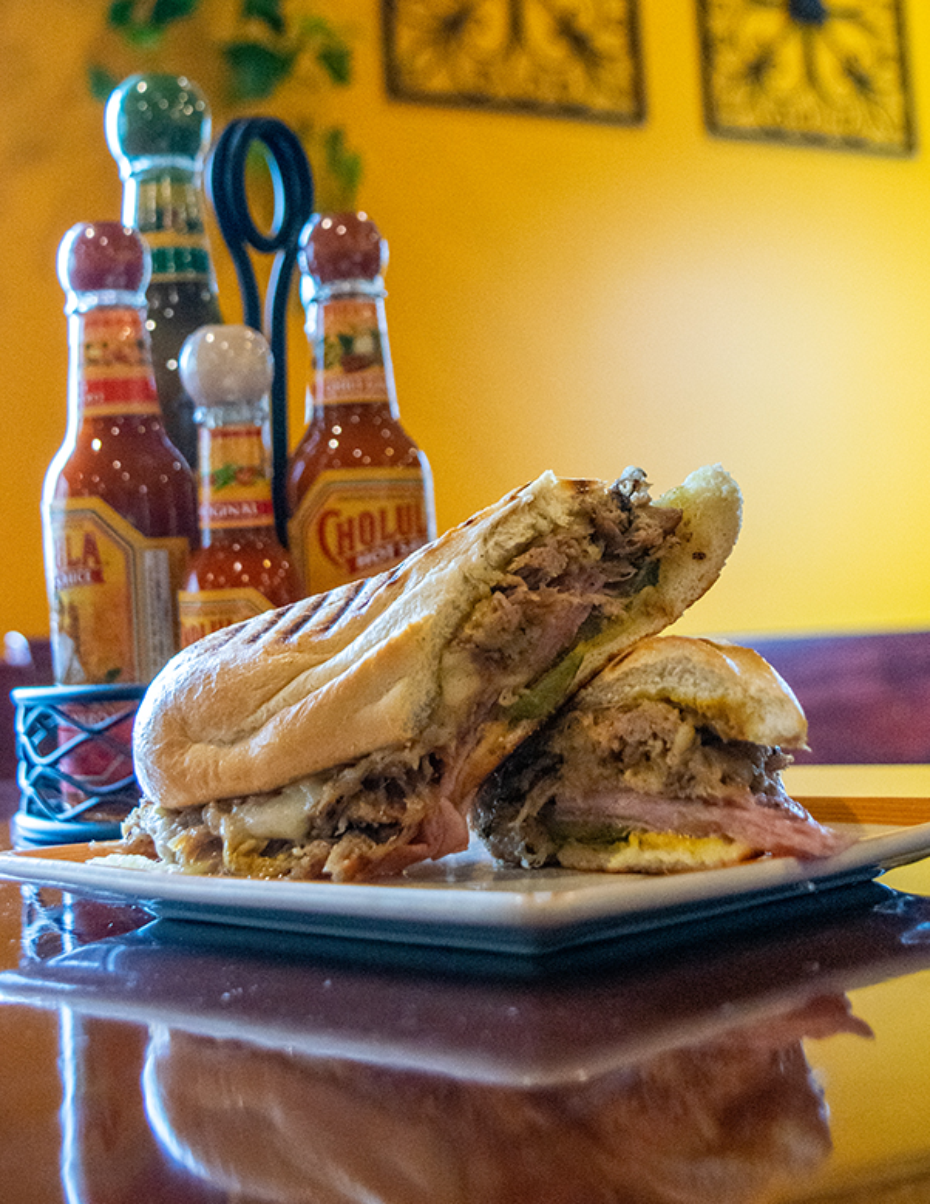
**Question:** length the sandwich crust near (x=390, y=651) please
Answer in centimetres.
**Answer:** 16.9

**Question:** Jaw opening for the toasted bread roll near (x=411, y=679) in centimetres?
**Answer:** 7.2

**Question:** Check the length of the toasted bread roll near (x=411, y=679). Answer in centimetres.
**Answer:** 18.0

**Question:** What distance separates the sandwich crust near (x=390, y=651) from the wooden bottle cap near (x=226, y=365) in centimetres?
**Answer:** 15.9

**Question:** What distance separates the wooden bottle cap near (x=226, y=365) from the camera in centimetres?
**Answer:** 63.6

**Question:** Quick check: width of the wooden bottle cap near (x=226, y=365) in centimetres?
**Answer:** 3.0

